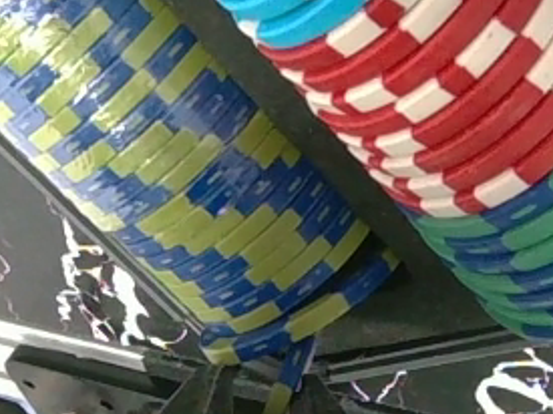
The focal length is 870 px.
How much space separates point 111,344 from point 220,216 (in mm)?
203

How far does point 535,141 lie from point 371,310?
2.46 inches

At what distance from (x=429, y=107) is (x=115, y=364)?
260mm

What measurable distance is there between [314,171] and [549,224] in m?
0.042

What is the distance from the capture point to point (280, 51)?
0.100 m

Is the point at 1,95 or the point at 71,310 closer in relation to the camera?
the point at 1,95

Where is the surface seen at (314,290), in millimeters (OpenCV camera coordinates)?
(6, 13, 136)

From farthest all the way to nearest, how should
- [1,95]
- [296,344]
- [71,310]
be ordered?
1. [71,310]
2. [296,344]
3. [1,95]

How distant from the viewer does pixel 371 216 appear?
0.134 m

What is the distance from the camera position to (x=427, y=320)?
0.146m

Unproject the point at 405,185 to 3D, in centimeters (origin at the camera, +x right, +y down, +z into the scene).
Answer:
(1.5, -0.2, 10.5)

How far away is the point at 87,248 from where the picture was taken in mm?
274

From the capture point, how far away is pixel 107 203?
13.1 centimetres

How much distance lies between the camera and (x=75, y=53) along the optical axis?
11.9 cm

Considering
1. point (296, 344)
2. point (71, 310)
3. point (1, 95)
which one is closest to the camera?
point (1, 95)

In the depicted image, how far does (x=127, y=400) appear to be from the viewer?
13.68 inches

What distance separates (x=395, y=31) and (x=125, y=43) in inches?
1.73

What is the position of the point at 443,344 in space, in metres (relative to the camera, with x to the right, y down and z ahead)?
(0.029, 0.024, 0.148)

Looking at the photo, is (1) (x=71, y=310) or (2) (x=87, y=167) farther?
(1) (x=71, y=310)

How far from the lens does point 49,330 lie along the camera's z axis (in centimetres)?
32.9

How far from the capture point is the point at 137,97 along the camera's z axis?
0.122 m
